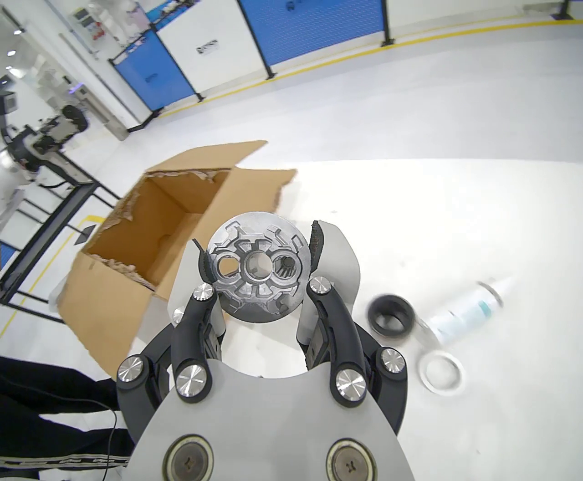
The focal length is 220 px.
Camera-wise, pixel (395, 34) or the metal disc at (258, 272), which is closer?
metal disc at (258, 272)
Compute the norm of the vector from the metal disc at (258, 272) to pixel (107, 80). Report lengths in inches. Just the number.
198.0
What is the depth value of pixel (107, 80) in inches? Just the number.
135.4
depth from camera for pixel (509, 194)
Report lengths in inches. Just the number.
12.4
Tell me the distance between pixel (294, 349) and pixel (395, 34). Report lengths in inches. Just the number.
114.7
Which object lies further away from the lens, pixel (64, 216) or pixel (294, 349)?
pixel (64, 216)
